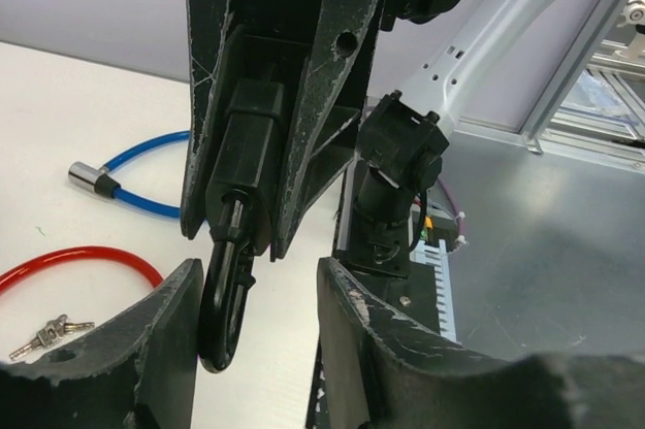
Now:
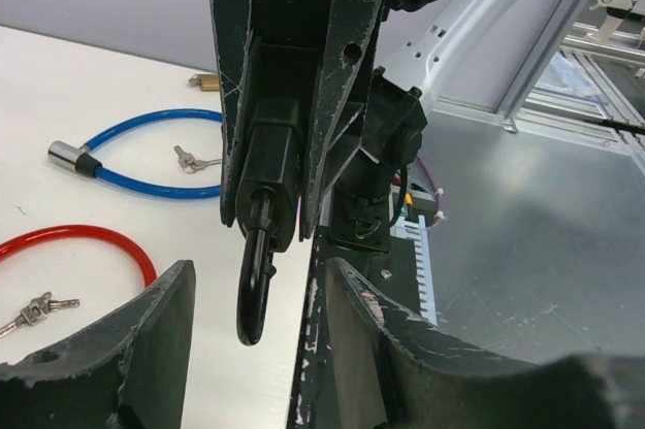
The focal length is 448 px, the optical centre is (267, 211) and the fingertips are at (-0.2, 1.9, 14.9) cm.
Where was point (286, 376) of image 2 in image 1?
[300, 407]
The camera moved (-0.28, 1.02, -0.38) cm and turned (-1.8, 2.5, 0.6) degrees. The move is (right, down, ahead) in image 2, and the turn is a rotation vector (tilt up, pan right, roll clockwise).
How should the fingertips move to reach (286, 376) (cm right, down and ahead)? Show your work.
In image 1: (300, 407)
Lens distortion: small
With the camera's turn undone = (300, 407) rotated by (1.8, -2.5, -0.6) degrees = (282, 390)
Disparity in y = 390 - 376 = 14 px
Pixels from centre = 390 - 211 = 179 px
Depth = (focal length × move down - pixels from centre × move ahead) / disparity = (448 × 1.02 - 179 × (-0.38)) / 14 = (456.96 - (-68.02)) / 14 = 524.98 / 14 = 37.5 cm
Right of the camera ≈ 1.6 cm
Down from the camera ≈ 14.0 cm
From the fingertips = (right, down, depth) - fingertips = (1.6, 14.0, 37.5) - (-0.2, 1.9, 14.9) = (1.8, 12.1, 22.6) cm
Between the fingers? no
